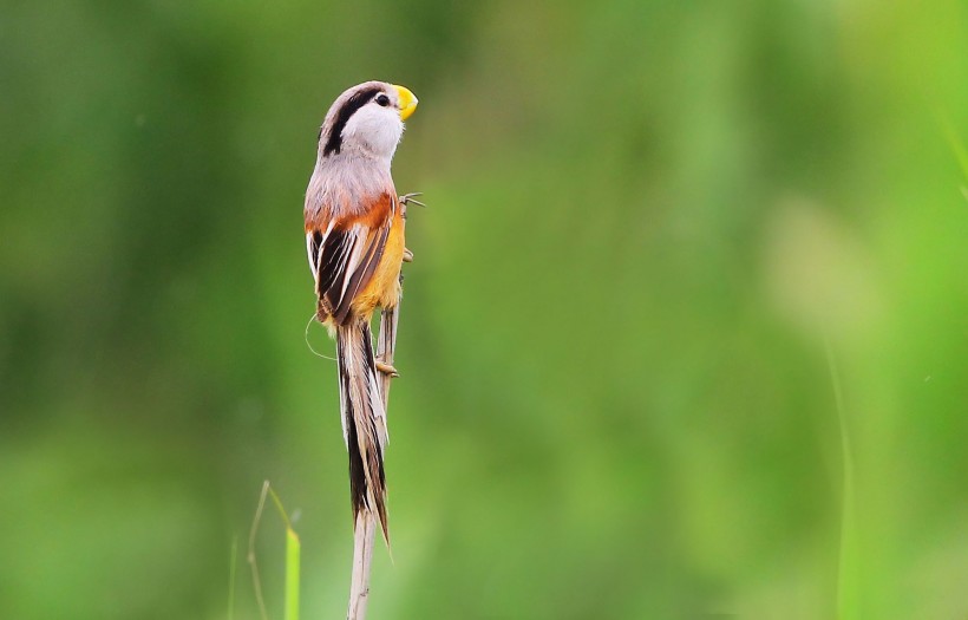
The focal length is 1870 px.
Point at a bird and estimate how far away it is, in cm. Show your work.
Pixel: (360, 266)
Edges: (357, 85), (388, 542)
Apparent size = √((388 - 357)² + (542 - 85)²) = 458 px
True size ≈ 17.5 cm
Distance = focal length · true size / apparent size = 1870 · 17.5 / 458 = 71.5 cm
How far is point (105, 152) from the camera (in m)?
0.968
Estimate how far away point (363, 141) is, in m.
0.751
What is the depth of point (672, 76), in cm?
88.9
